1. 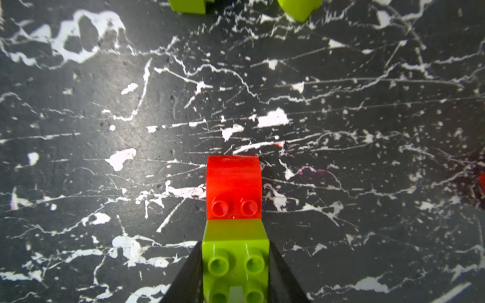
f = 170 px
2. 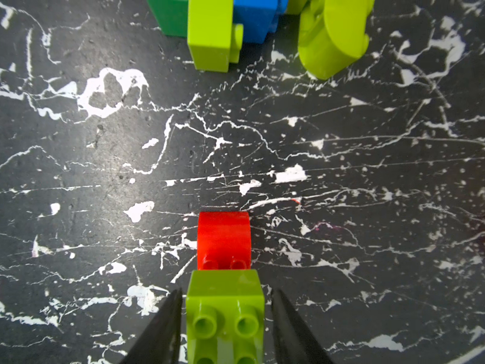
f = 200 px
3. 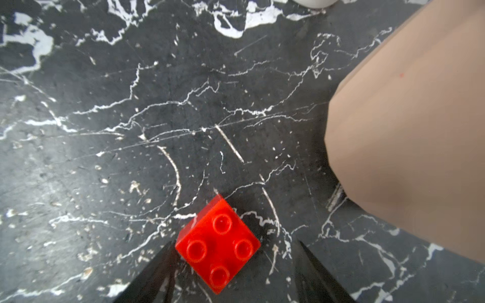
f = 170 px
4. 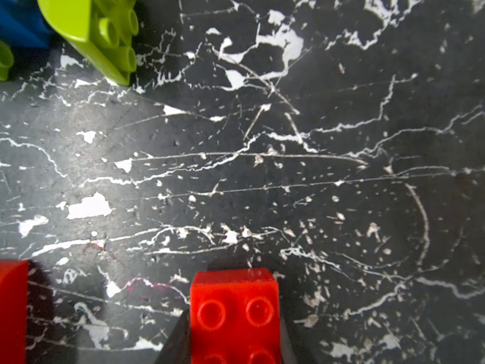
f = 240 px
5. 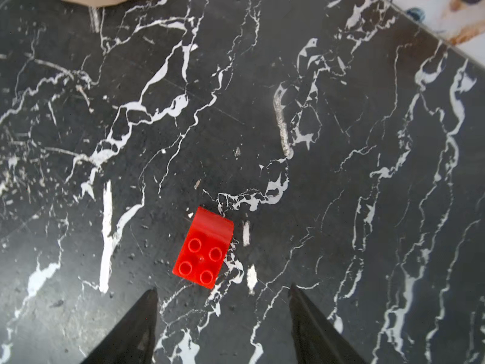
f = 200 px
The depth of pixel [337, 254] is 7.5 inches.
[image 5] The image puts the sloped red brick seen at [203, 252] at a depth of 5.7 inches.
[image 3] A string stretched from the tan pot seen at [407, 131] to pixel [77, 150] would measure 6.1 inches.
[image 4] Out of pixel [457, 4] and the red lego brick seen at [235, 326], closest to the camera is the red lego brick seen at [235, 326].
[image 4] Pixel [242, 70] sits 4.5 inches from the camera.
